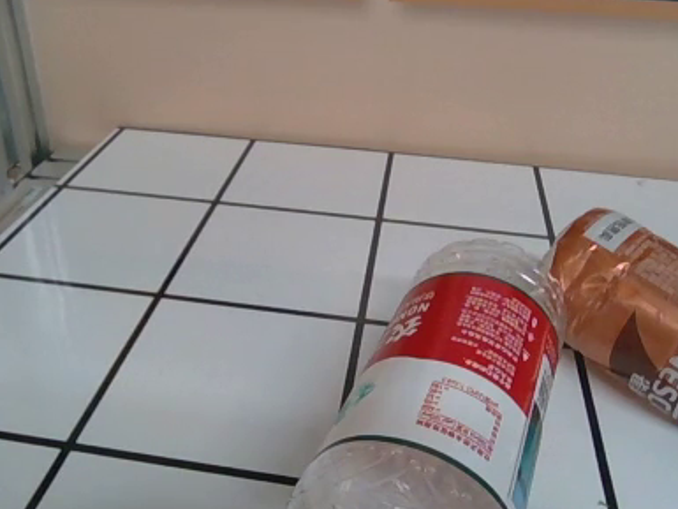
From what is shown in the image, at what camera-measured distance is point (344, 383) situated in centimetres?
29.2

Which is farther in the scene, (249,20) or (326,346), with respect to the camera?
(249,20)

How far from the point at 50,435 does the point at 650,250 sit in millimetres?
243

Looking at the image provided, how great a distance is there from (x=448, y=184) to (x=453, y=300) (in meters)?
0.230

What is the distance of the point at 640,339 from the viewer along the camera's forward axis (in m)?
0.268

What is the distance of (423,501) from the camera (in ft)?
0.558

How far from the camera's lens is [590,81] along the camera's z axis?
46.2 cm

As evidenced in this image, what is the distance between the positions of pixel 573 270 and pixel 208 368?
0.156 metres

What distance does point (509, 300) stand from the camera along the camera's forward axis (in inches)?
9.55

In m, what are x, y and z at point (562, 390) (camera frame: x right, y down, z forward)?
(0.094, 0.057, 0.294)

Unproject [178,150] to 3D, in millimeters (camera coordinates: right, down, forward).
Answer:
(-112, -72, 486)

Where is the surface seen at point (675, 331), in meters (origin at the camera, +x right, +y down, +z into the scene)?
(0.125, 0.029, 0.261)

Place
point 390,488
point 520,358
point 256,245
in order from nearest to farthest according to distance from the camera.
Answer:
1. point 390,488
2. point 520,358
3. point 256,245

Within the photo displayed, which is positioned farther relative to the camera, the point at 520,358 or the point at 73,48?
the point at 73,48

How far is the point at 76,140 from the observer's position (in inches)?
20.68

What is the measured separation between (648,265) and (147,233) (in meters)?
0.256

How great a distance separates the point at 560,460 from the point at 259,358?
5.09 inches

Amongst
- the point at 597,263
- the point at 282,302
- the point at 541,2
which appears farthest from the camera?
the point at 541,2

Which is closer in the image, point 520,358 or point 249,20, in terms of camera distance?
point 520,358

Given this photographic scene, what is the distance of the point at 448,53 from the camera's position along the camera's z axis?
0.463 m

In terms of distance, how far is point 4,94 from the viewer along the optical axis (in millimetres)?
485

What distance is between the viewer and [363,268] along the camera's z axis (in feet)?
1.211

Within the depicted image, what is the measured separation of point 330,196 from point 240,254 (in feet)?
0.282
